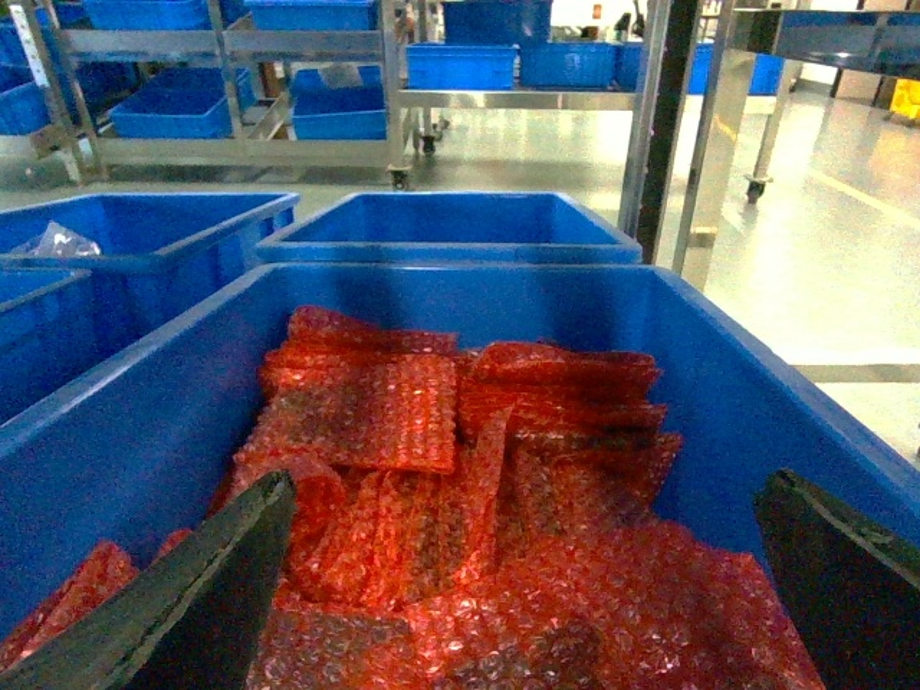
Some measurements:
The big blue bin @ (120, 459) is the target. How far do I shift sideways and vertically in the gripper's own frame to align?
Left: 0.183 m / down: 0.113 m.

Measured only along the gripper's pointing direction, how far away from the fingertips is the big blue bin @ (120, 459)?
0.137 m.

